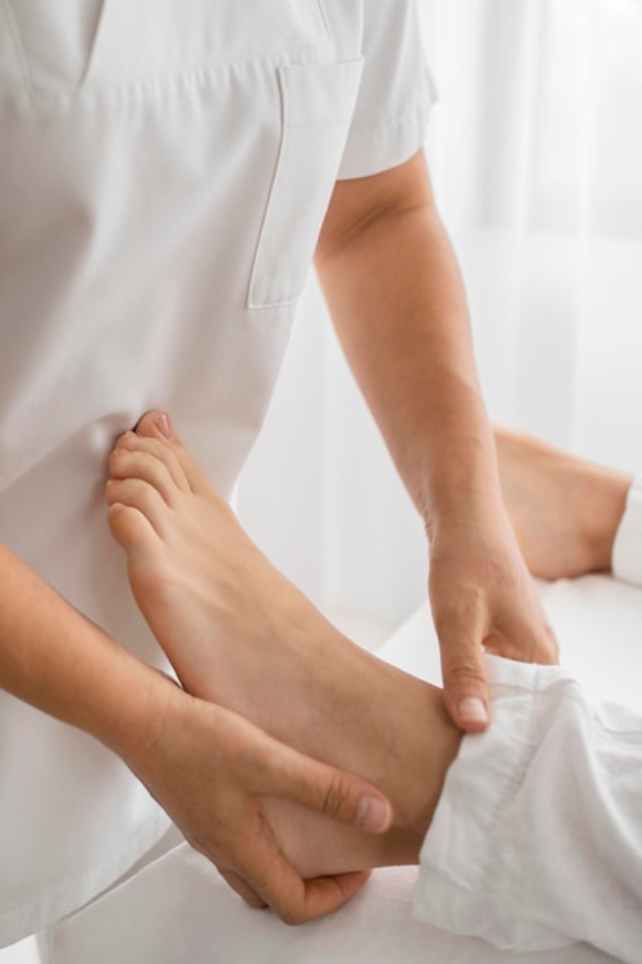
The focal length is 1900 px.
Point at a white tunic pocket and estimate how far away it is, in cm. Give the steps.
Position in the image: (304, 176)
Endpoints: (270, 305), (328, 65)
Size in the image = sqrt((328 - 270)^2 + (305 - 65)^2) = 247 px
True size: about 14.0 cm
Distance = focal length * true size / size in the image = 1900 * 14.0 / 247 = 107.7 cm
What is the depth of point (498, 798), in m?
1.049
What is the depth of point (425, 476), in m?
1.200
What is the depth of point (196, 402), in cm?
112.4
